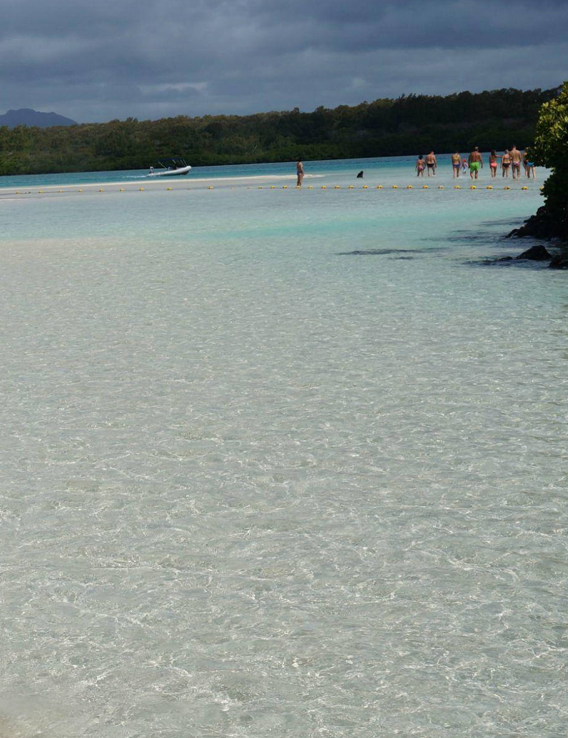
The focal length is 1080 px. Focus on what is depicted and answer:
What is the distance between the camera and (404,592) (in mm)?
5442

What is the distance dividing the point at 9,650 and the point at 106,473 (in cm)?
269

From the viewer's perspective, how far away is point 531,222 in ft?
85.2

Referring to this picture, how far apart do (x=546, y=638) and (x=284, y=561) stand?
5.28 feet

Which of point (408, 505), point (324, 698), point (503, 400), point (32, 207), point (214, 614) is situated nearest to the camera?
point (324, 698)

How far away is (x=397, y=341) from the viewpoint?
12.3 m

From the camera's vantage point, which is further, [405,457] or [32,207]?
[32,207]

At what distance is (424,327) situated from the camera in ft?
43.4

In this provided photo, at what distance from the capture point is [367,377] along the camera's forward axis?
409 inches

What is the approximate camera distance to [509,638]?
489 cm

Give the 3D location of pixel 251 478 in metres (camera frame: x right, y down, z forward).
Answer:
(-0.22, 0.75, 7.35)

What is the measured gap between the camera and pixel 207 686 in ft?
15.0

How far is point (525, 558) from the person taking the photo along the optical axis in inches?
229

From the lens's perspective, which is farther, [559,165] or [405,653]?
[559,165]

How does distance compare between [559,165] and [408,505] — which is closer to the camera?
[408,505]

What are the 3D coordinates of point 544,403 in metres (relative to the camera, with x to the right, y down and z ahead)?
(2.23, 0.29, 9.17)

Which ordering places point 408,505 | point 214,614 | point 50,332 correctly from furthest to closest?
point 50,332 → point 408,505 → point 214,614

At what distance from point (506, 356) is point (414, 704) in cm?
726

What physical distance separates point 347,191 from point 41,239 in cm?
2493

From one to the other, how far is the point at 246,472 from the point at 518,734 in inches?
144

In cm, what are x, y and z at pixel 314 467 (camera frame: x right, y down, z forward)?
(21, 69, 755)

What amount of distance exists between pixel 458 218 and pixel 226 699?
28011 millimetres

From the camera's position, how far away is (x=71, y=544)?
6.26 m
